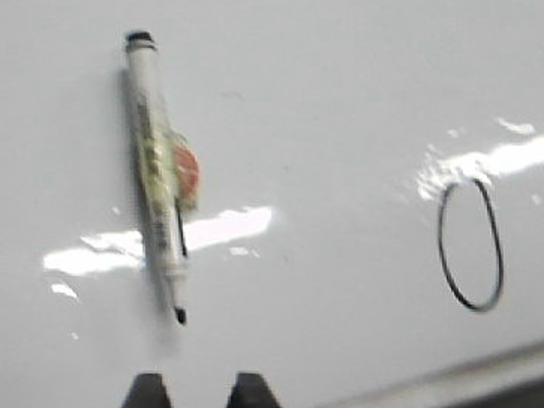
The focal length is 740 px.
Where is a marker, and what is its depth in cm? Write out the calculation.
Position in the image: (155, 132)
Opposite edges: (144, 32), (174, 314)
Span in the image = sqrt((174 - 144)^2 + (314 - 32)^2) = 284 px
Physical span: about 13.3 cm
Distance = focal length * physical span / span in the image = 740 * 13.3 / 284 = 34.7 cm
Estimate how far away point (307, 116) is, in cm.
39.0
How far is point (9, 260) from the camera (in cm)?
34.6
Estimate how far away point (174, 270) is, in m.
0.344
